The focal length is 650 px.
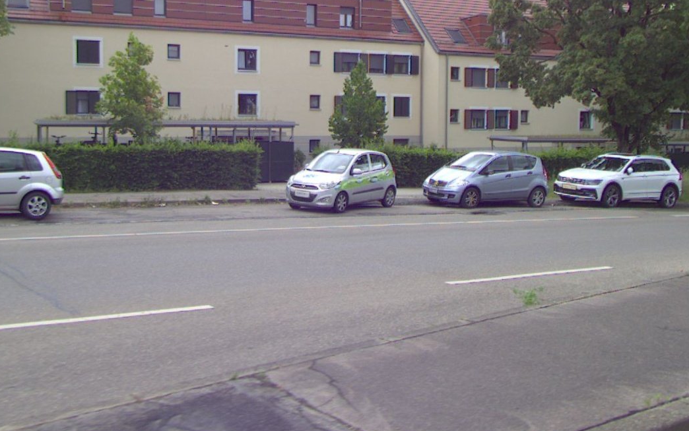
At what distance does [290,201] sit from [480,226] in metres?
5.79

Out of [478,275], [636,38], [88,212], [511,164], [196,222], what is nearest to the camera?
[478,275]

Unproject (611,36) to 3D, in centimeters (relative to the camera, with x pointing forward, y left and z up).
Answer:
(2681, -1059, 693)

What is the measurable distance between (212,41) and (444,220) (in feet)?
93.5

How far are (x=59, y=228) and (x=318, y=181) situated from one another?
6892 millimetres

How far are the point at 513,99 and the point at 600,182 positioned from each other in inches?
1086

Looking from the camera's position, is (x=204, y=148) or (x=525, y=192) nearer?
(x=525, y=192)

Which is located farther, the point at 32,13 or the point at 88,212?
the point at 32,13

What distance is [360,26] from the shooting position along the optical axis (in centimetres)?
4364

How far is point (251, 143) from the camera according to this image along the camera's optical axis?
82.1ft

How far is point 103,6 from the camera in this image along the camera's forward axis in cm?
3590

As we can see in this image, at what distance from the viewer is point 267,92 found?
40863 millimetres

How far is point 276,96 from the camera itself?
4114cm

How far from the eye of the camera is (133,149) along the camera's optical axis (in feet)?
73.2

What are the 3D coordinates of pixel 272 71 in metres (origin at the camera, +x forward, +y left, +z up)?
(40.85, 4.59, 8.85)

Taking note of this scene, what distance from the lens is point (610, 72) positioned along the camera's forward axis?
23.7 meters

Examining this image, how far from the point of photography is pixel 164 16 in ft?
122

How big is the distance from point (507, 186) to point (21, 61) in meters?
27.6

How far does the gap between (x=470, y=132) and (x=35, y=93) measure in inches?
1134

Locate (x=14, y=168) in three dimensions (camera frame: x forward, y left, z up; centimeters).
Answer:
(1271, 678, 90)

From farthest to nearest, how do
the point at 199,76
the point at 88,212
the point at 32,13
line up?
the point at 199,76, the point at 32,13, the point at 88,212

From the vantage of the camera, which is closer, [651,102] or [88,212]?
[88,212]

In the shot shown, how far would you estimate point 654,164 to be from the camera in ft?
74.4
